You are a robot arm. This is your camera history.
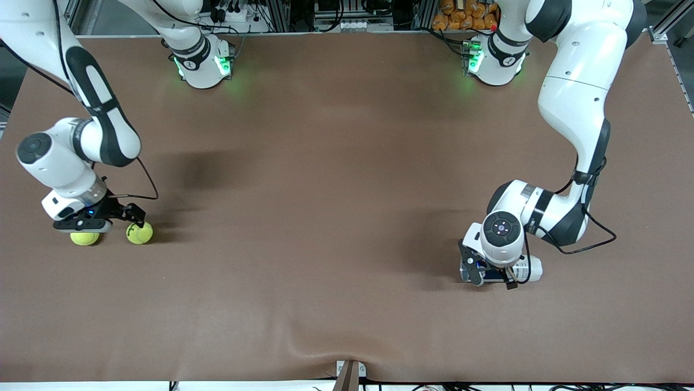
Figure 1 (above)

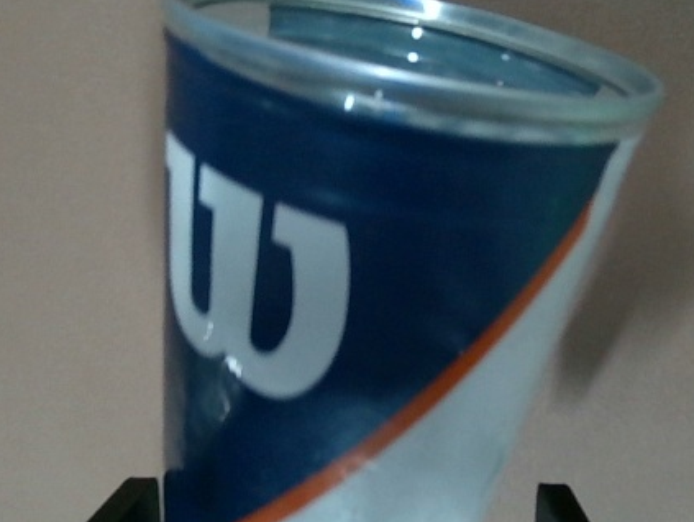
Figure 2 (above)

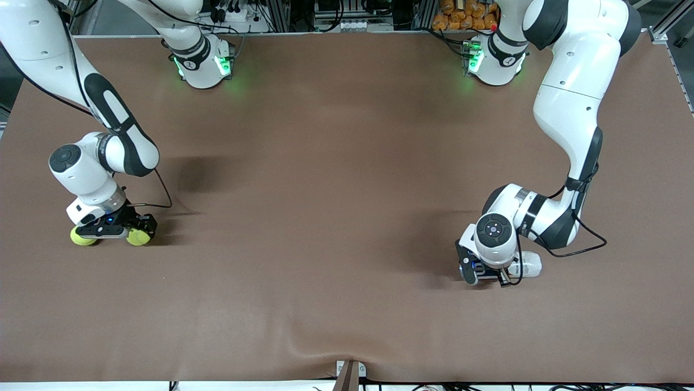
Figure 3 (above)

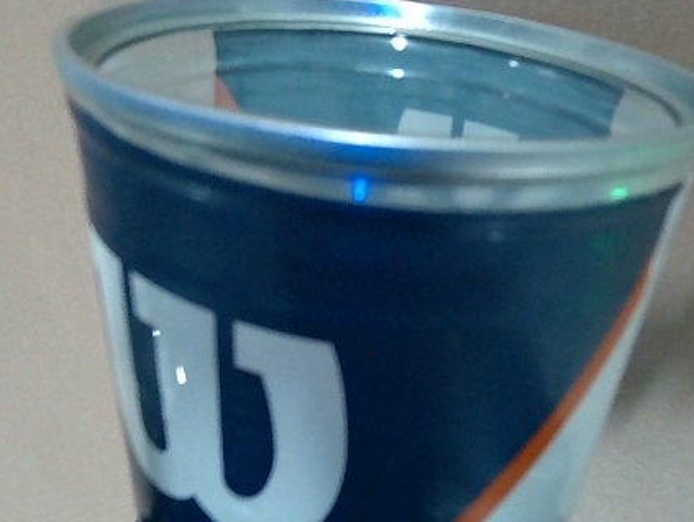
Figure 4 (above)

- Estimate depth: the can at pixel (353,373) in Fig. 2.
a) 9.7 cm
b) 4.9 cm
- a
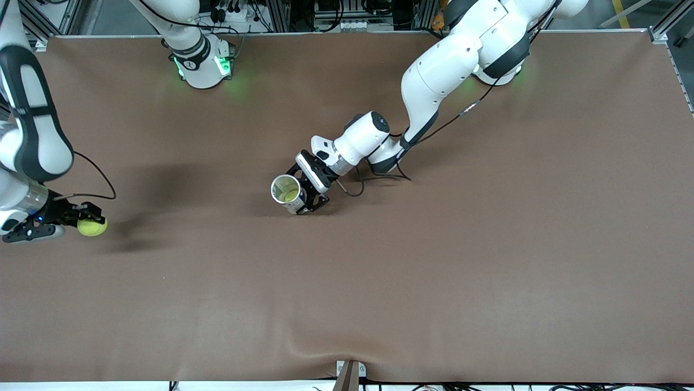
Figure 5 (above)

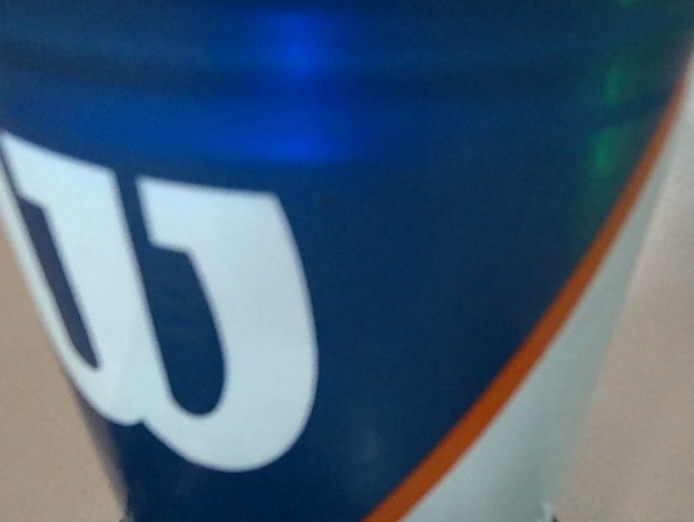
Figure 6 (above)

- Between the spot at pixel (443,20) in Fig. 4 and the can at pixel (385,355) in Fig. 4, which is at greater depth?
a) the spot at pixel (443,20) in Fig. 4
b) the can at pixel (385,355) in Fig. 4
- a
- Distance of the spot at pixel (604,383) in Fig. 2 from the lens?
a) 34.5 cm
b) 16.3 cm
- b
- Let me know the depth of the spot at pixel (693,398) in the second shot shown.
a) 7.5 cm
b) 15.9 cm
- b
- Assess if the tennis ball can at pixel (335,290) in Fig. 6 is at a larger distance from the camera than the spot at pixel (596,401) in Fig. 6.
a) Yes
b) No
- b
